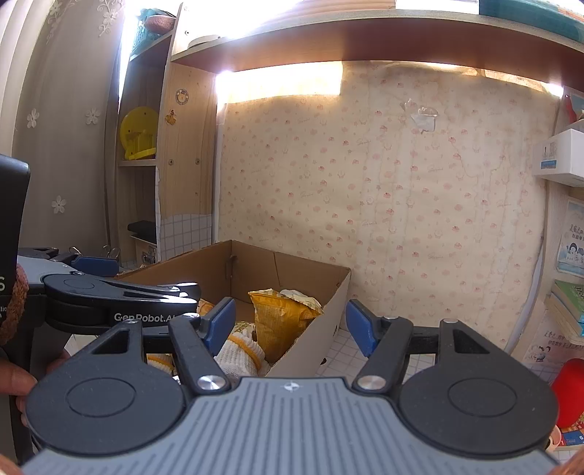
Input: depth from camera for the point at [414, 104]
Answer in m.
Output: 0.310
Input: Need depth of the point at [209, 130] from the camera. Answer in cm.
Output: 48.9
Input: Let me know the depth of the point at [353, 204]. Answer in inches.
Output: 15.3
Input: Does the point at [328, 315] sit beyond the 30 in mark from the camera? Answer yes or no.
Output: no
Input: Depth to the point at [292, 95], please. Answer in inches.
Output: 16.0
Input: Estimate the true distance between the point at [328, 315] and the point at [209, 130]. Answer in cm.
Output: 40.5
